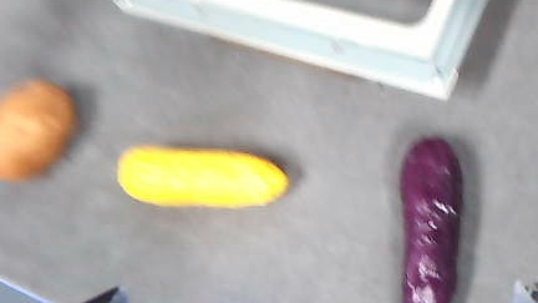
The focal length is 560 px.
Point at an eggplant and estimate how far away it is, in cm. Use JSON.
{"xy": [430, 251], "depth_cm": 36.0}
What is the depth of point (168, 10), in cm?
44.8
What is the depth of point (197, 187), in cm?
41.1
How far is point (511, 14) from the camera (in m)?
0.412
